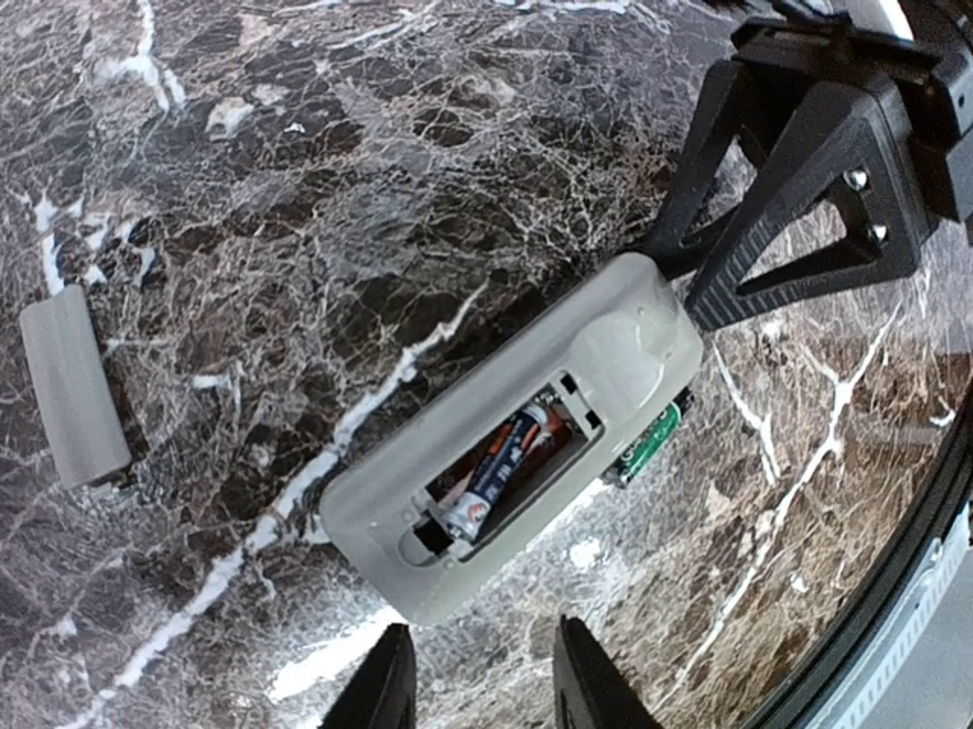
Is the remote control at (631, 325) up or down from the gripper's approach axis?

It's up in the gripper's frame.

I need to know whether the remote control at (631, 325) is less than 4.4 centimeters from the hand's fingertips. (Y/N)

N

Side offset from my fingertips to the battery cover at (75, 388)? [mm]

Around 112 millimeters to the left.

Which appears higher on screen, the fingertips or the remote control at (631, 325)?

The remote control at (631, 325) is higher in the camera image.

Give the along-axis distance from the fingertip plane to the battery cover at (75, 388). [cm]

3.9 centimeters or so.

